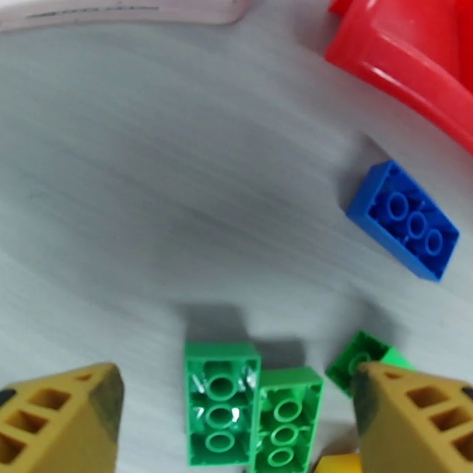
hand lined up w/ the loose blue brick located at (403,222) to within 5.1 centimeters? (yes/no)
No.

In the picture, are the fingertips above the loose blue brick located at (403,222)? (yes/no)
No.

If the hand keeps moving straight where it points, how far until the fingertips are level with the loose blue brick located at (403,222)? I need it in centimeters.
7.0 centimeters.

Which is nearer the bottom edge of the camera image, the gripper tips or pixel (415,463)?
Pixel (415,463).

